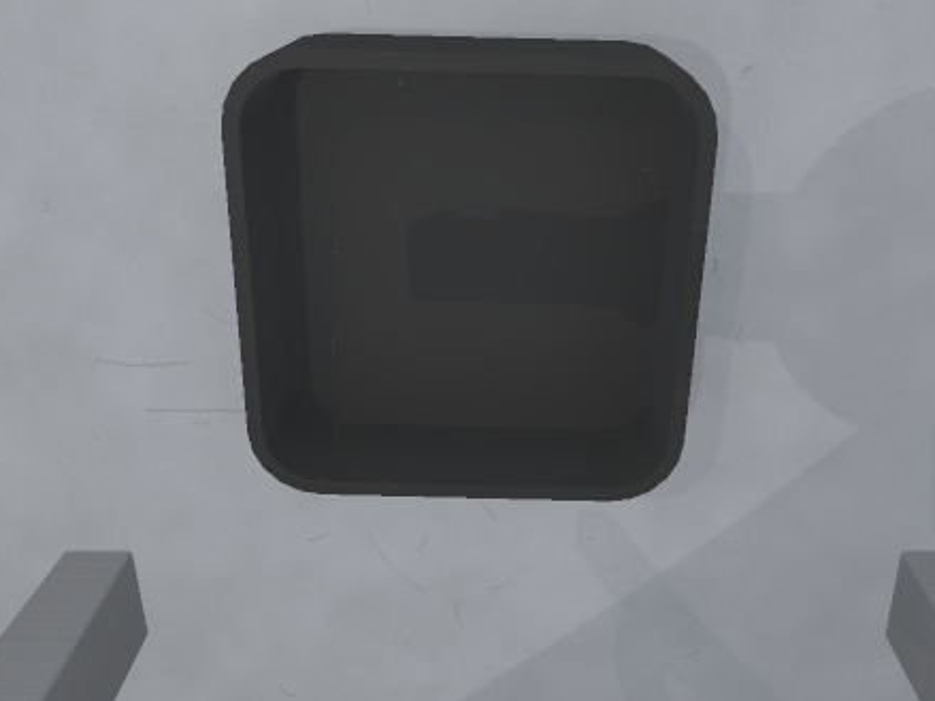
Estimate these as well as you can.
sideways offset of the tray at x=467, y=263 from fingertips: Left by 1.3cm.
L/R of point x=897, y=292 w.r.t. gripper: Right.
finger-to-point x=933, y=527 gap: 22.5cm.
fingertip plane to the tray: 15.0cm.
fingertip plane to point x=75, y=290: 15.2cm.
